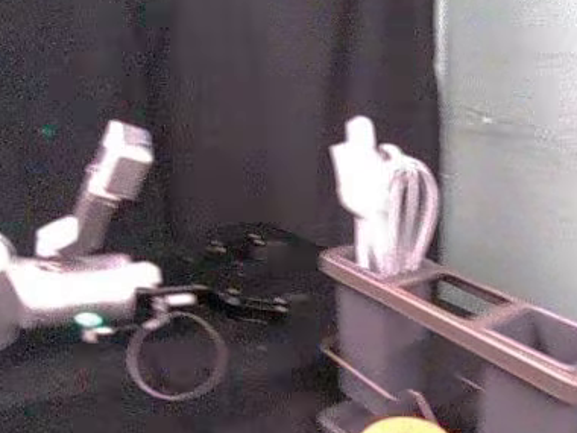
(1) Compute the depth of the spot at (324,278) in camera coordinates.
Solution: around 82.9 centimeters
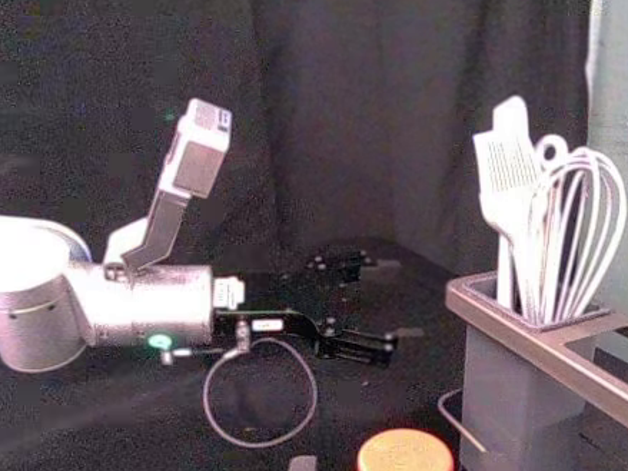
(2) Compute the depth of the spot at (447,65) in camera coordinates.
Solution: around 83.8 centimeters
